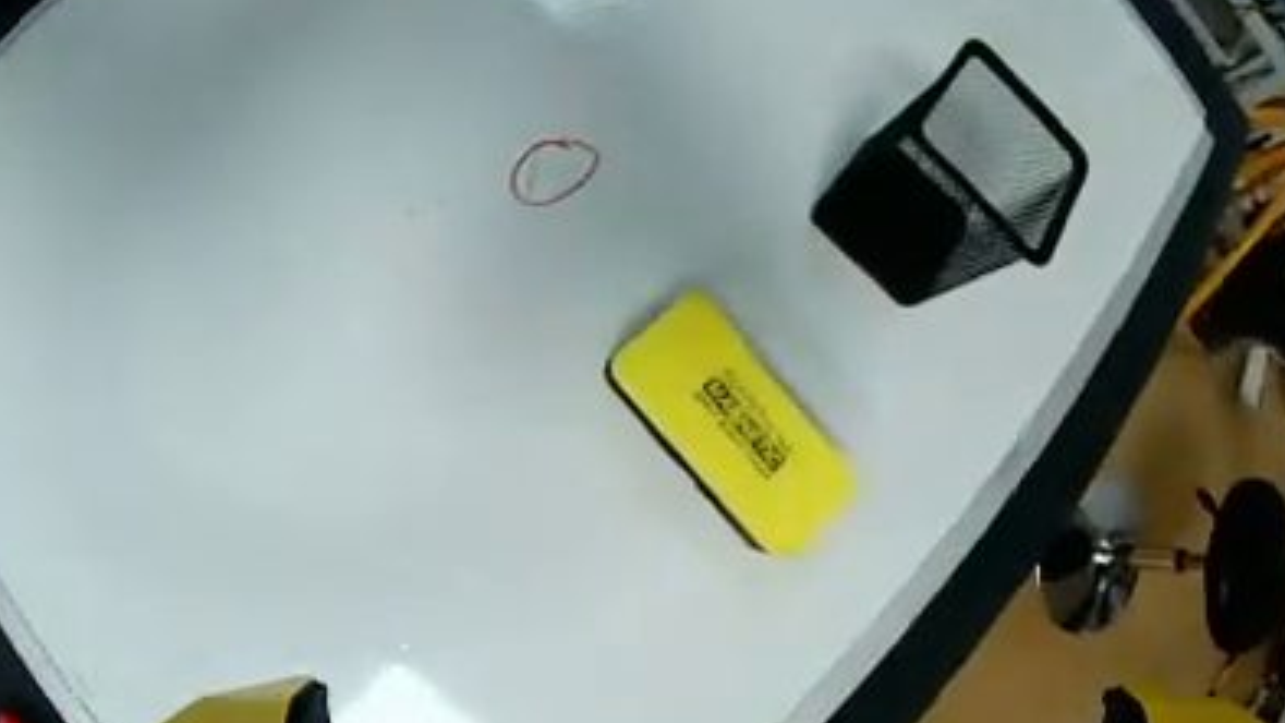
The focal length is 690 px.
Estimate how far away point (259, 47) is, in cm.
25.0
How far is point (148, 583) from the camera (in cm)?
21.2
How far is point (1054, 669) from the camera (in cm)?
132.2
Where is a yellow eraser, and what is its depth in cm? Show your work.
Pixel: (688, 374)
Edge pixels: (650, 326), (819, 529)
Size in pixels = √((819 − 650)² + (529 − 326)²) = 264 px
Physical size ≈ 10.8 cm
Depth = focal length × physical size / size in pixels = 690 × 10.8 / 264 = 28.2 cm
